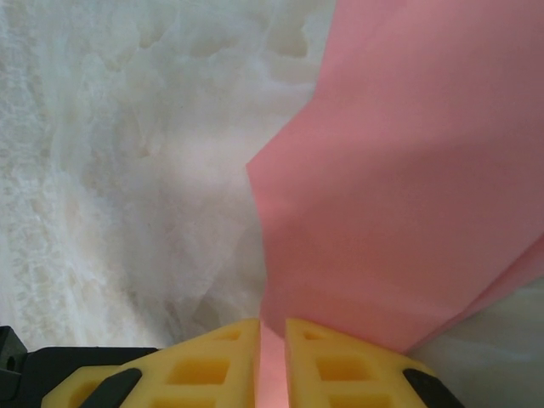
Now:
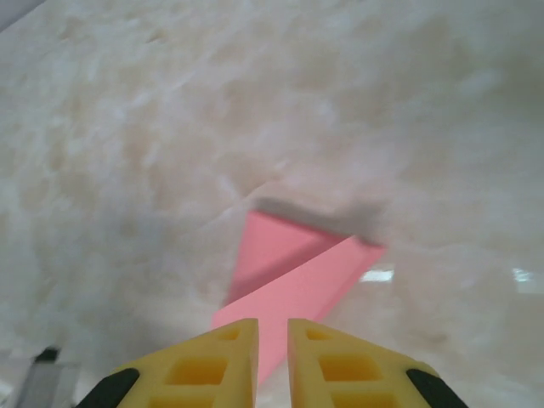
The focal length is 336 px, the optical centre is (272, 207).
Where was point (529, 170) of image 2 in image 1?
out of view
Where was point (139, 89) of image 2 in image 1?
out of view
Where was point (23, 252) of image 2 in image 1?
[27, 96]
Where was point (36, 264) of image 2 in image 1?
[40, 109]
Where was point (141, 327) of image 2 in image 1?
[174, 178]
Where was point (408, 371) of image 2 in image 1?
on the gripper
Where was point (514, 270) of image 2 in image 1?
out of view
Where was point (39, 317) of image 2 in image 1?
[52, 185]
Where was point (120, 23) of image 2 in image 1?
out of view
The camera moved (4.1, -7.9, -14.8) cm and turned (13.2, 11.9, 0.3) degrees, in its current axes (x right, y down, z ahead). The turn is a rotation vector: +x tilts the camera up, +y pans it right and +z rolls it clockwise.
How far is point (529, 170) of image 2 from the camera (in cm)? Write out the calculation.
Same point in image 1: out of view, so can't triangulate
Depth by eye ≈ 15.1 cm
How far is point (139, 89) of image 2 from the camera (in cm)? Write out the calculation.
Same point in image 1: out of view, so can't triangulate
Depth by eye ≈ 28.7 cm
